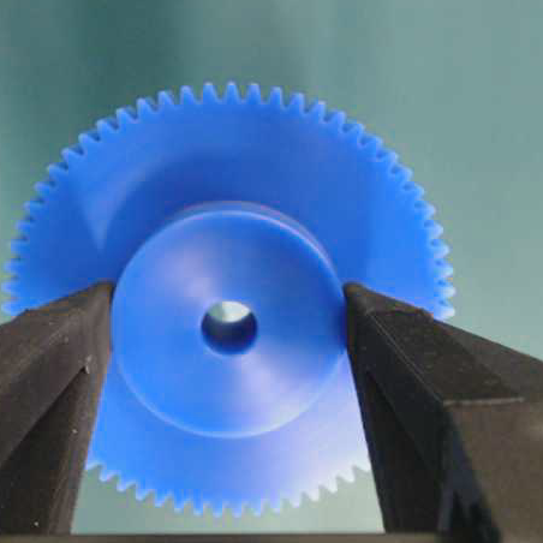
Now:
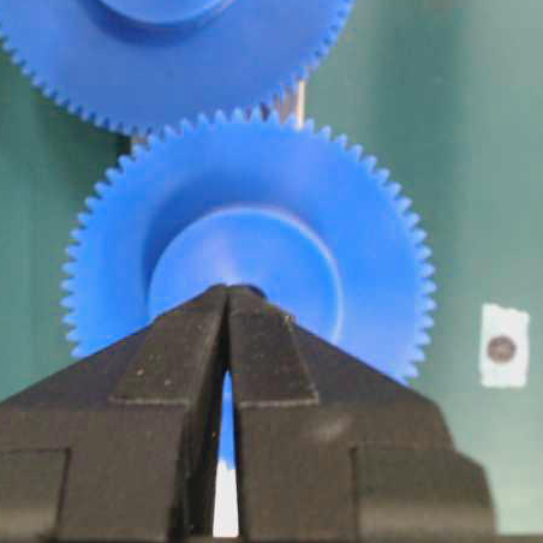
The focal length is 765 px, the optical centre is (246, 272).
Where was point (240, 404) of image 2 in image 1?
on the gripper
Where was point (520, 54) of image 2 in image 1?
out of view
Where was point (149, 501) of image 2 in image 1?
on the gripper
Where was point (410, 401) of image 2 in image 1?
on the gripper
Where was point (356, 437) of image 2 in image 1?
on the gripper
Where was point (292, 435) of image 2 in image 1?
on the gripper
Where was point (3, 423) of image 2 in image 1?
on the gripper
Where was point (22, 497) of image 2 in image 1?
on the gripper
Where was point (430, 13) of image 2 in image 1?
out of view
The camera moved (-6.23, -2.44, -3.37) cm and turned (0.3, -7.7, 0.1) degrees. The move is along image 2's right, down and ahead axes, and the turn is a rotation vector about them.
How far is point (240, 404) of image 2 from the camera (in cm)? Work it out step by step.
Same point in image 1: it moves with the camera, so can't triangulate
Depth ≈ 10.0 cm
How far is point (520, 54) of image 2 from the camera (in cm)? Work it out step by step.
Same point in image 1: out of view, so can't triangulate
Depth ≈ 27.1 cm
